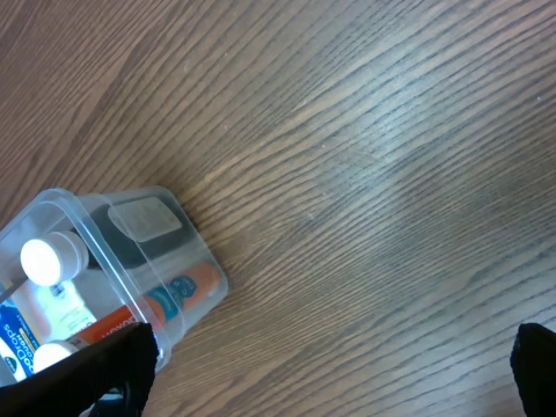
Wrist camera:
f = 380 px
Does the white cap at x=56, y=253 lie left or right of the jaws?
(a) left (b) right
a
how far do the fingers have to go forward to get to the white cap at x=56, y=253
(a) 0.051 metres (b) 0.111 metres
b
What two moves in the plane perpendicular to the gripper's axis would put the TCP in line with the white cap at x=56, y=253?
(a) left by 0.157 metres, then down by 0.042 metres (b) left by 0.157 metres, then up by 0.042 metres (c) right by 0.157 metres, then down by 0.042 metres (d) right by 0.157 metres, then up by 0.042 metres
a
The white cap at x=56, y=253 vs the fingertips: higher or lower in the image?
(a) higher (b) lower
a
